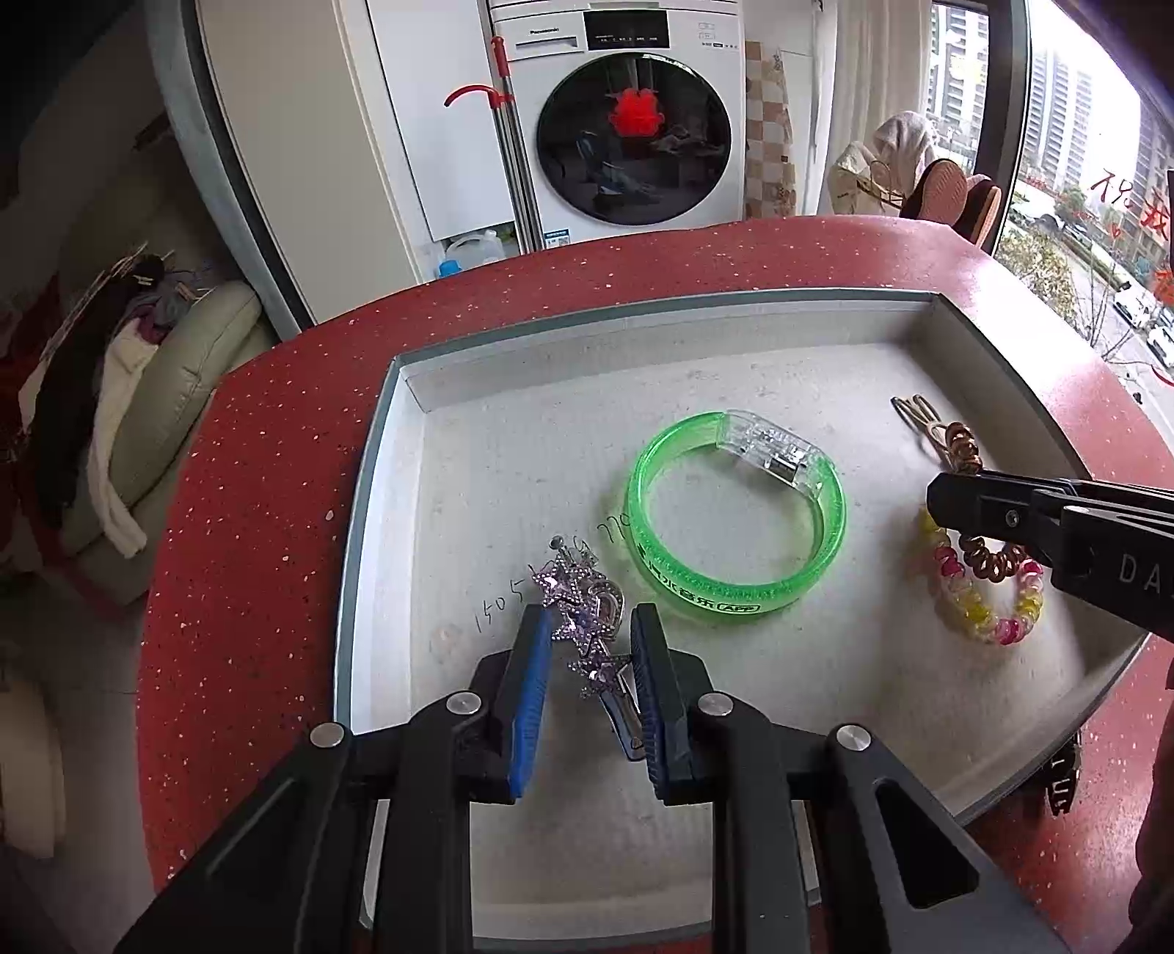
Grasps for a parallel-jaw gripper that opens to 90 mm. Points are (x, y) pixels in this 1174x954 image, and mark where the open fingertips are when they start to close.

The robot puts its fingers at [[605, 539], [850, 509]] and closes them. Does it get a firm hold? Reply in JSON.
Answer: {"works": true}

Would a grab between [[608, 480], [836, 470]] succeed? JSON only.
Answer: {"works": true}

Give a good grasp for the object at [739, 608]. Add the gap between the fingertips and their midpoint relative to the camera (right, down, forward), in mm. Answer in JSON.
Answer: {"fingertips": [[610, 487], [856, 551]], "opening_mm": 90, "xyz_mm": [48, 6, 149]}

